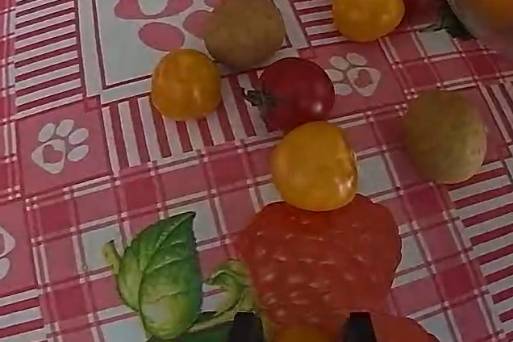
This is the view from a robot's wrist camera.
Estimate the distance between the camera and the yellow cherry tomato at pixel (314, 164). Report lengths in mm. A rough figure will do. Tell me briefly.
Maybe 128 mm.
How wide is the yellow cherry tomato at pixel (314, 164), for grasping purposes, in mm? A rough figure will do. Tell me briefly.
Best guess: 22 mm.
